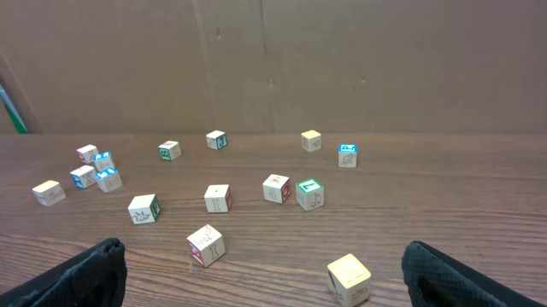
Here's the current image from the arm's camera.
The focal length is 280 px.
Input: A guess about which side of the tree-printed cube at (310, 192) the whitish printed cube at (206, 242) is on turned out incorrect. Which side was guessed, right or left?
A) right
B) left
Output: A) right
Input: If the picture loses rows of pixels from its top, does the whitish printed cube at (206, 242) outlast the tree-printed cube at (310, 192)?
A) no
B) yes
Output: B) yes
Input: In a copy of this image mirrored top-to-bottom, is the tree-printed cube at (310, 192) to the left or right of the whitish printed cube at (206, 242)?
A) right
B) left
Output: A) right
Input: With a gradient filter shading the lower part of the frame, which of the tree-printed cube at (310, 192) or the whitish printed cube at (206, 242) receives heavier shading?
A) the tree-printed cube
B) the whitish printed cube
Output: B) the whitish printed cube
